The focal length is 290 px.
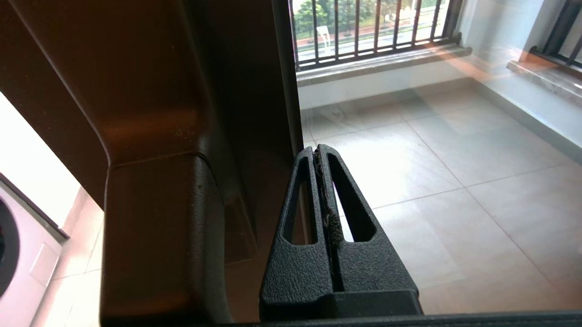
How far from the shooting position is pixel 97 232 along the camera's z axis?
1330 mm
